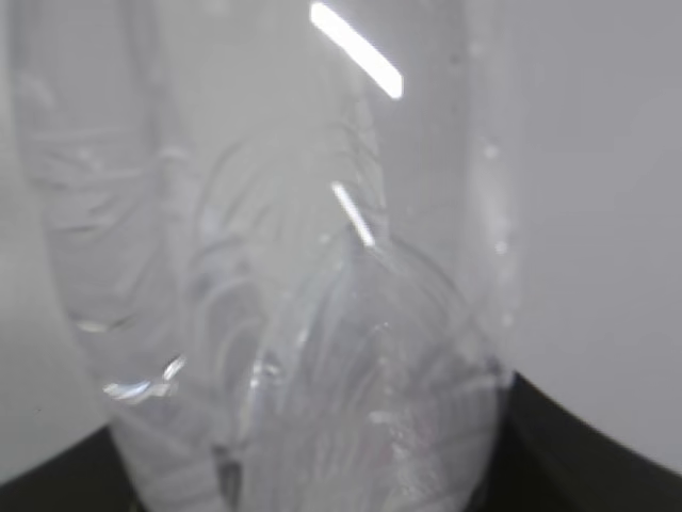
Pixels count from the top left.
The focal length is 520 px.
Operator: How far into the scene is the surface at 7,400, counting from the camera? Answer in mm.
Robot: roughly 188 millimeters
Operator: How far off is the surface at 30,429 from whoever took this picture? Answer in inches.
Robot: roughly 7.7 inches
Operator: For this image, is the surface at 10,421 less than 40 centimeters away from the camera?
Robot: yes
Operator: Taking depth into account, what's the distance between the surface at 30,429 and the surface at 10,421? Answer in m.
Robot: roughly 0.010 meters
